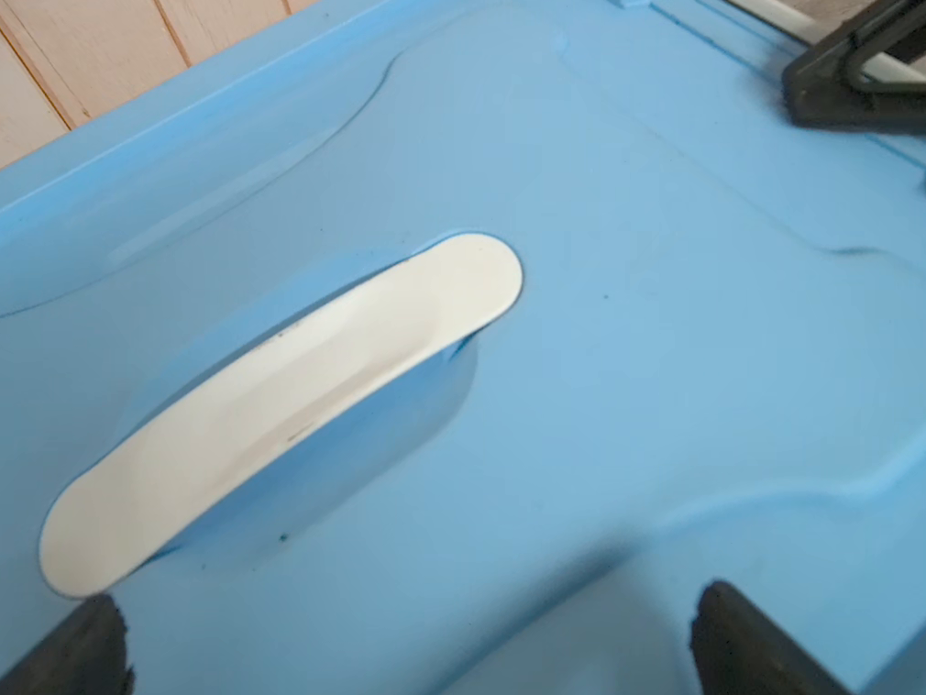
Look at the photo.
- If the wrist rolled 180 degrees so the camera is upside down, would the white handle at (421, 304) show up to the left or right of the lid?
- right
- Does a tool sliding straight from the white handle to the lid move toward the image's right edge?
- yes
